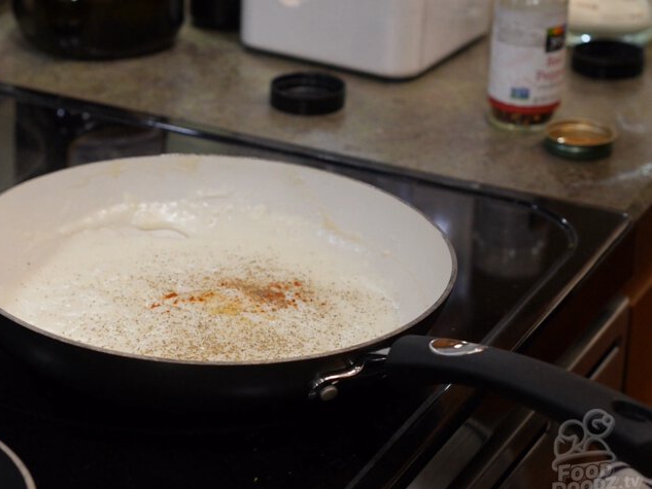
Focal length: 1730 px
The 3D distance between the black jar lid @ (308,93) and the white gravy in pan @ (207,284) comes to 29 centimeters.
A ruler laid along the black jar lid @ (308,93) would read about 5 centimeters.
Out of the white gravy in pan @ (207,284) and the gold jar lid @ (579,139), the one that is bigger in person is the white gravy in pan.
